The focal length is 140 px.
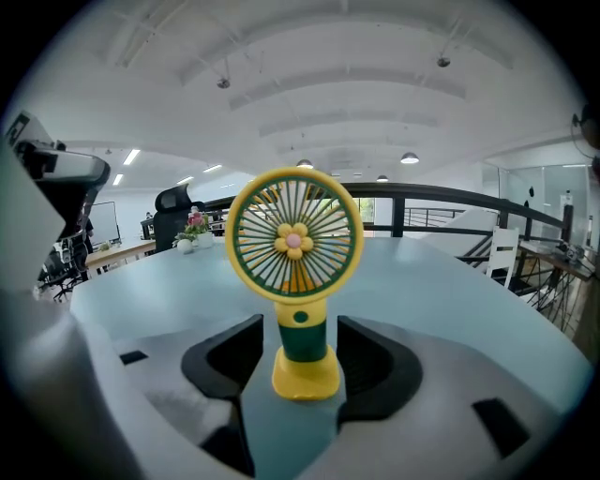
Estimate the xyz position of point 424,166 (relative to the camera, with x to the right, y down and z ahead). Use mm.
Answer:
(4338, -2704, 3649)

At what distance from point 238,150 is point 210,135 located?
97.5cm

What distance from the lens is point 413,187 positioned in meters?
0.589

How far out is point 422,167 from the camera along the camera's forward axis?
12.232ft

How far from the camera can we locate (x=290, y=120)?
3.087 meters

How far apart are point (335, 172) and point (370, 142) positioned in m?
2.070

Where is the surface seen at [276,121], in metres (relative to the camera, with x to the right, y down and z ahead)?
(-0.659, -3.272, 3.067)

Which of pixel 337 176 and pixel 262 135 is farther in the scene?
pixel 337 176

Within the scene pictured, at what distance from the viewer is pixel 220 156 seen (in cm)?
290.1

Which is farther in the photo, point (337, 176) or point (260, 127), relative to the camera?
point (337, 176)

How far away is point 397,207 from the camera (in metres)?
0.633

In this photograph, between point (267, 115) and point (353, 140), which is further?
point (353, 140)

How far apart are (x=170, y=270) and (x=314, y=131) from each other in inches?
187.99

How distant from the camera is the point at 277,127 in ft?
10.906

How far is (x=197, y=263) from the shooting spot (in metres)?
0.397

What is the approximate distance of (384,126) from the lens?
9.859 ft

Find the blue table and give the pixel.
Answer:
(450,310)

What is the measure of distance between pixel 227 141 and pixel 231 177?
2.480m
